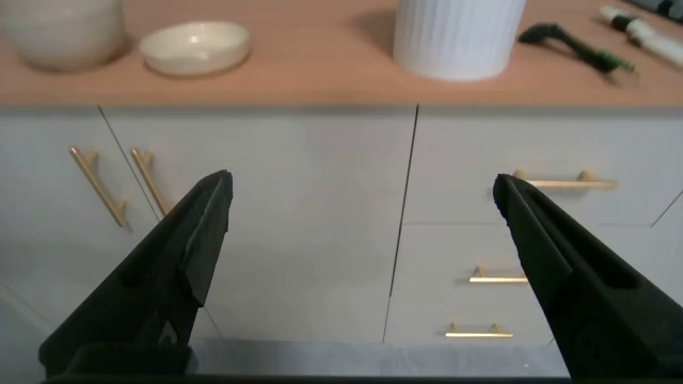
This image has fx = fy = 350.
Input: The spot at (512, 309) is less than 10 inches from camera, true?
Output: no
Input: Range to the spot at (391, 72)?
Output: The camera depth at the spot at (391, 72) is 14.5 inches.
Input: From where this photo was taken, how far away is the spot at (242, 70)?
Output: From the lens, the spot at (242, 70) is about 14.8 inches away.
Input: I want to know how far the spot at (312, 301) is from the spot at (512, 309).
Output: The Euclidean distance from the spot at (312, 301) to the spot at (512, 309) measures 14.8 inches.
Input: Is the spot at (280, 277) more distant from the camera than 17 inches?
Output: yes
